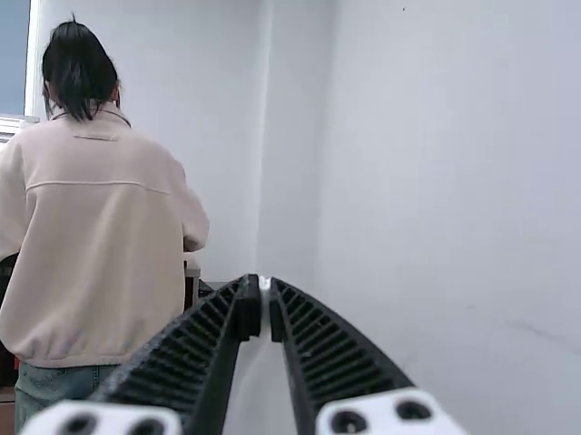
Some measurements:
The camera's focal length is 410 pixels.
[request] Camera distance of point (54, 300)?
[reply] about 857 mm
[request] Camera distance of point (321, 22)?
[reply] about 1316 mm
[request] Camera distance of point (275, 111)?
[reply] about 1537 mm
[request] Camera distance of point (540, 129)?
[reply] about 667 mm
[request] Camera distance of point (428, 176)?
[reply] about 918 mm
